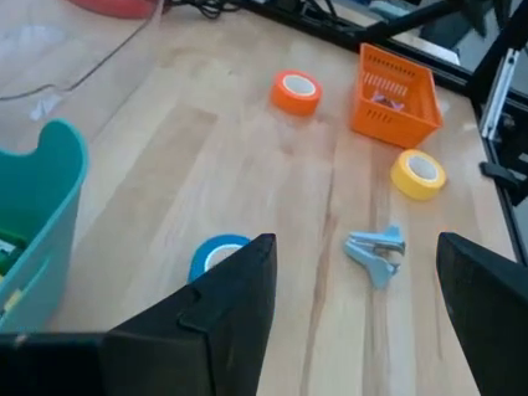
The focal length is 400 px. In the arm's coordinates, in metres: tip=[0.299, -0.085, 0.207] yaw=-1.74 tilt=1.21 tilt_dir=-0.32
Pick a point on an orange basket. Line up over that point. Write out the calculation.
Orange basket: at (396, 117)
Going straight down, the gripper lands: below the picture
Offset right in the picture ≈ 0.146 m
Offset up in the picture ≈ 0.343 m
Picture right, in the arm's axes = (cos(yaw), sin(yaw)) = (cos(-1.74), sin(-1.74)) = (-0.168, -0.986)
Picture up, in the arm's axes = (-sin(yaw), cos(yaw)) = (0.986, -0.168)
Move = offset right × picture right + offset up × picture up = 0.146 × (-0.168, -0.986) + 0.343 × (0.986, -0.168) = (0.314, -0.202) m
Goal = tip + move = (0.299, -0.085) + (0.314, -0.202) = (0.613, -0.287) m
Distance to move = √(0.314² + (-0.202)²) = 0.373 m
Already lined up (within 0.02 m)? 0.373 ≥ 0.02, so no
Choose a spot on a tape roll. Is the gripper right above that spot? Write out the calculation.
Tape roll: at (416, 173)
Going straight down, the gripper lands: below the picture
Offset right in the picture ≈ 0.175 m
Offset up in the picture ≈ 0.276 m
Picture right, in the arm's axes = (cos(yaw), sin(yaw)) = (cos(-1.74), sin(-1.74)) = (-0.168, -0.986)
Picture up, in the arm's axes = (-sin(yaw), cos(yaw)) = (0.986, -0.168)
Move = offset right × picture right + offset up × picture up = 0.175 × (-0.168, -0.986) + 0.276 × (0.986, -0.168) = (0.243, -0.219) m
Goal = tip + move = (0.299, -0.085) + (0.243, -0.219) = (0.542, -0.304) m
Distance to move = √(0.243² + (-0.219)²) = 0.327 m
Lined up (within 0.02 m)? 0.327 ≥ 0.02, so no
